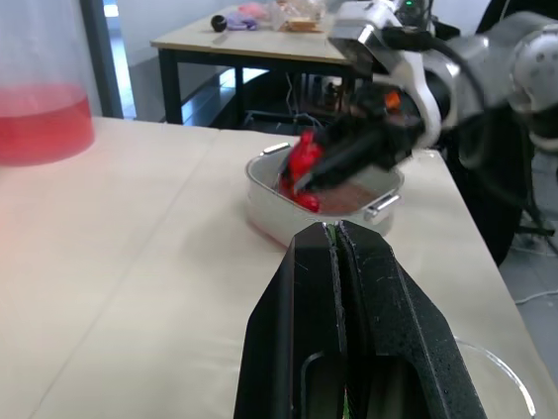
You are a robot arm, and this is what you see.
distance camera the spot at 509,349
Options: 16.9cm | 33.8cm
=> 33.8cm
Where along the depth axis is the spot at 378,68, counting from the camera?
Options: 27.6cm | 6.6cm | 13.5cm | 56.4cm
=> 27.6cm
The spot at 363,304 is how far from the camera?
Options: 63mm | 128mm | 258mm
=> 63mm
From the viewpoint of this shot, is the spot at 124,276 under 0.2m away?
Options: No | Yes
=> No
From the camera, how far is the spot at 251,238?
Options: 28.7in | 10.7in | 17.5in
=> 17.5in
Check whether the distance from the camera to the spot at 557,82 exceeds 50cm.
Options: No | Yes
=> No
